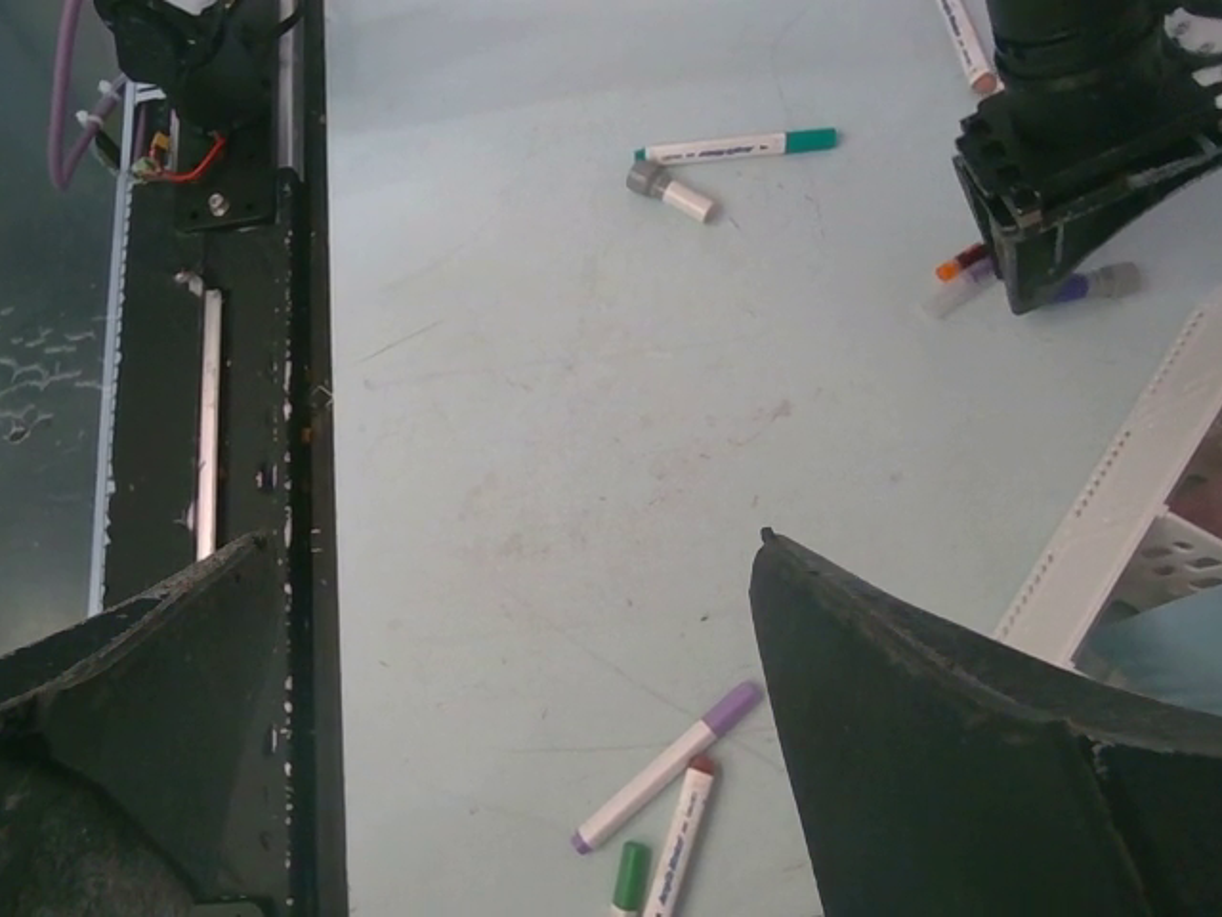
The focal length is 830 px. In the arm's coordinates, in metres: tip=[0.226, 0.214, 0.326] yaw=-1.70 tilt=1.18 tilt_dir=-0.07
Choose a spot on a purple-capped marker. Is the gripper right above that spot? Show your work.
Purple-capped marker: pixel (732, 707)
Spot straight below the gripper: (594, 652)
Gap right in the image ≈ 0.071 m
Gap up in the image ≈ -0.028 m
Image right, in the arm's axes = (cos(yaw), sin(yaw)) = (cos(-1.70), sin(-1.70)) = (-0.129, -0.992)
Image up, in the arm's axes = (-sin(yaw), cos(yaw)) = (0.992, -0.129)
Move = gap right · image right + gap up · image up = 0.071 · (-0.129, -0.992) + (-0.028) · (0.992, -0.129) = (-0.037, -0.067) m
Target = tip + move = (0.226, 0.214) + (-0.037, -0.067) = (0.189, 0.147) m
Length of the move = √((-0.037)² + (-0.067)²) = 0.077 m
Lined up (within 0.02 m)? 0.077 ≥ 0.02, so no
